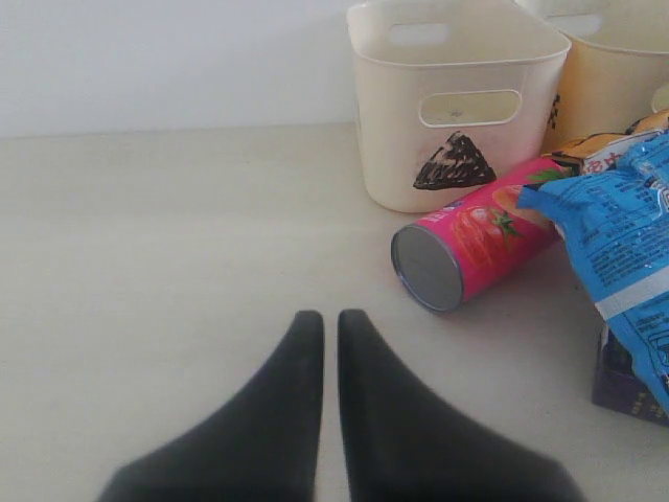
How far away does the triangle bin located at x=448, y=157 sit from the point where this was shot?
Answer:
I'd estimate 445 mm.
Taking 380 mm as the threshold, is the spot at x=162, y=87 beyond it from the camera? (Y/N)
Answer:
Y
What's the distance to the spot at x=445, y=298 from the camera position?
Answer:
Around 365 mm.
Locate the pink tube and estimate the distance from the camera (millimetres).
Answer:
x=477, y=245, 348 mm
